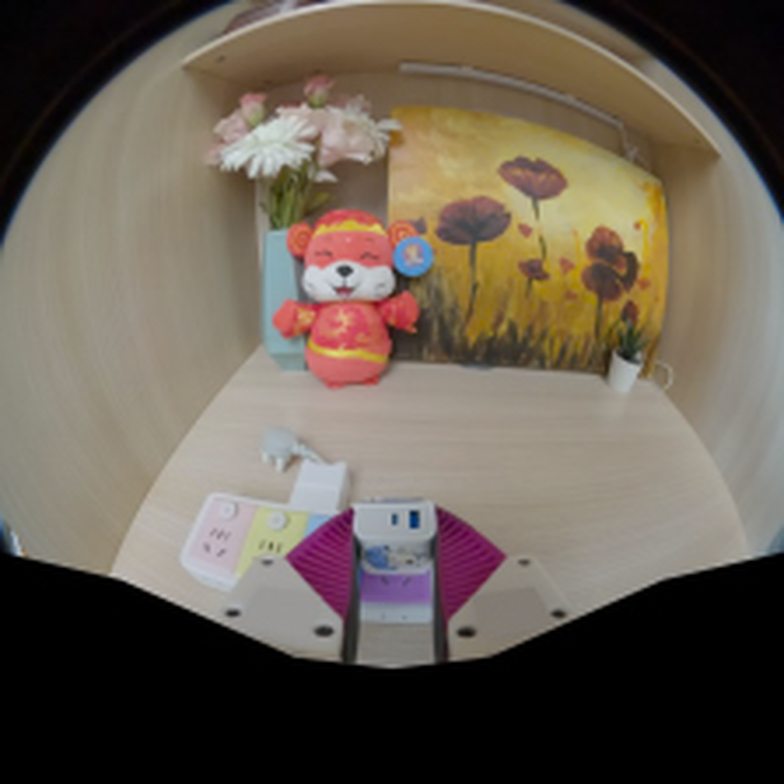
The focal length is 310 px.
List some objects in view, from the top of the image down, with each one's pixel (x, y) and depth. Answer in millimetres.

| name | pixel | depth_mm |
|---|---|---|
| pink and white flower | [348, 134] | 260 |
| poppy flower painting | [544, 239] | 354 |
| red plush toy | [348, 257] | 327 |
| light blue vase | [281, 274] | 364 |
| small potted plant | [628, 358] | 381 |
| white power plug | [281, 446] | 268 |
| colorful power strip | [229, 533] | 183 |

